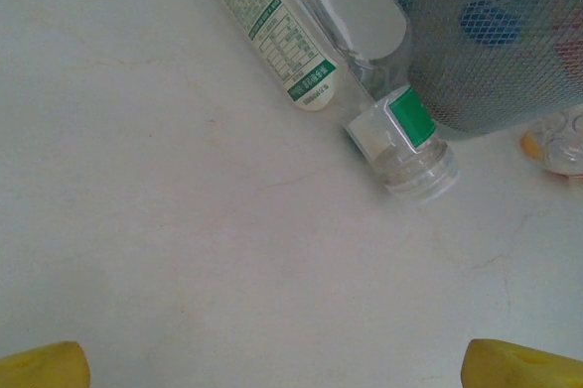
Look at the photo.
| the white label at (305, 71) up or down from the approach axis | up |
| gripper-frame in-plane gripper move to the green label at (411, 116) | 7.2 centimetres right, 3.1 centimetres up |
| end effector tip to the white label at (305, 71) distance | 14.5 centimetres |
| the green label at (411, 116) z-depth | 20.1 centimetres |
